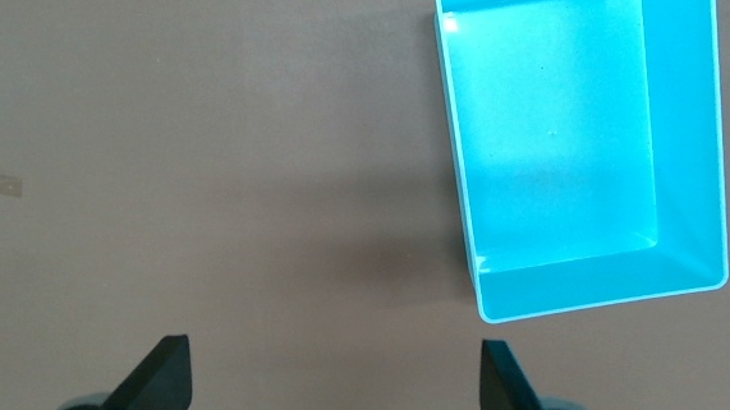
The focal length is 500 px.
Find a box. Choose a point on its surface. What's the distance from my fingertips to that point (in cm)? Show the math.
Where the fingertips would meet: at (340, 351), depth ≈ 16.4 cm
Box: at (682, 119), depth ≈ 49.0 cm
Forward = object depth - fingertip depth = 49.0 - 16.4 = 32.6 cm
Right of the fingertips ≈ 32.0 cm
Down from the fingertips ≈ -11.2 cm
Straight-line distance = sqrt(forward^2 + right^2 + down^2) = sqrt(32.6^2 + 32.0^2 + (-11.2)^2) = 47.0 cm
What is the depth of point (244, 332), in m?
0.584
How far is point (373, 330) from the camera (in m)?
0.582
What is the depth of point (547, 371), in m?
0.587
